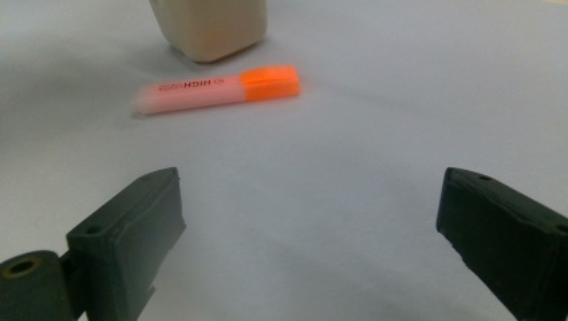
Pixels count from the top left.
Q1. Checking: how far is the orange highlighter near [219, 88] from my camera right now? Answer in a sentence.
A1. The image puts the orange highlighter near [219, 88] at a depth of 202mm.

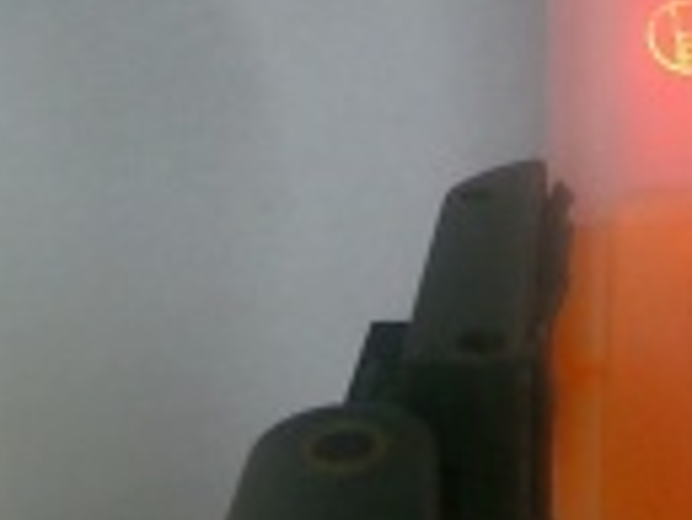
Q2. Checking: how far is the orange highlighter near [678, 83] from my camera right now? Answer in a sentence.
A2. The image puts the orange highlighter near [678, 83] at a depth of 83mm.

